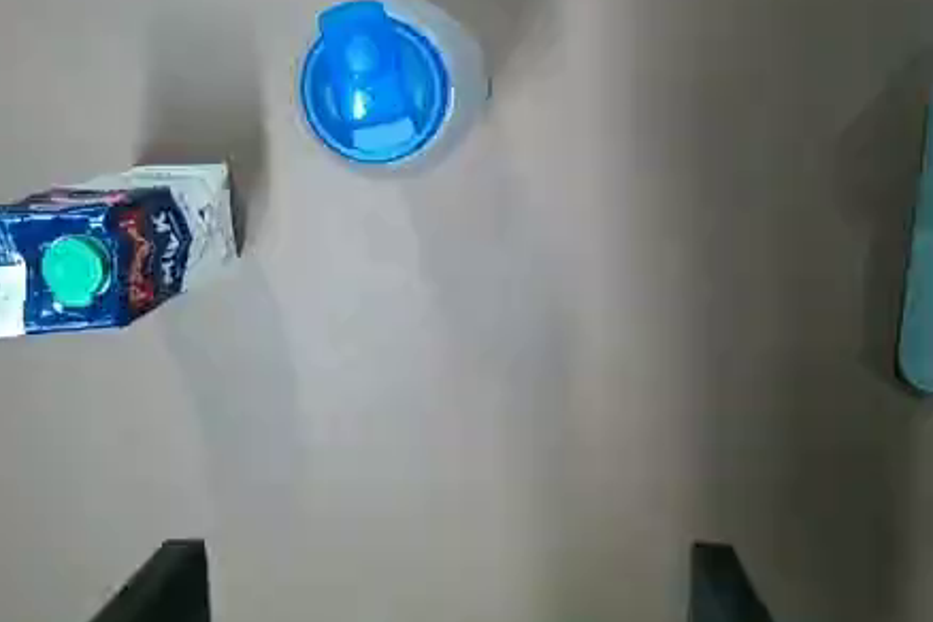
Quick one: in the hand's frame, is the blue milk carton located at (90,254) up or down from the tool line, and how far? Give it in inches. Up: 1.3 inches
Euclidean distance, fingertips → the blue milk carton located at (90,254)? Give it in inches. Roughly 13.3 inches
